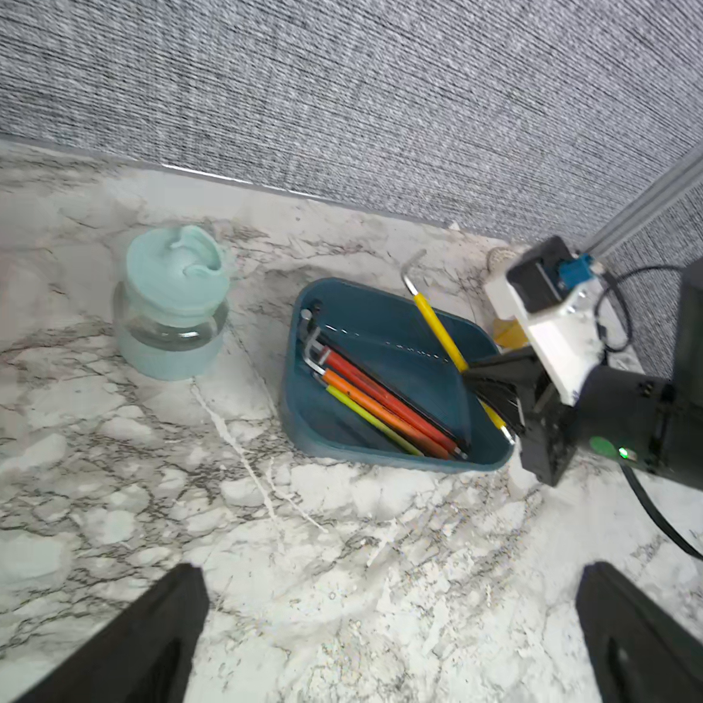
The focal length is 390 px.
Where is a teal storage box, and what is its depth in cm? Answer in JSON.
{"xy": [370, 320], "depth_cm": 43.5}
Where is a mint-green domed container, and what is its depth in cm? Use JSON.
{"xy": [171, 291], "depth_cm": 25.9}
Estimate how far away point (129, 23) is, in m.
0.343
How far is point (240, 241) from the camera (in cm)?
42.5
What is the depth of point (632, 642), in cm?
7.4
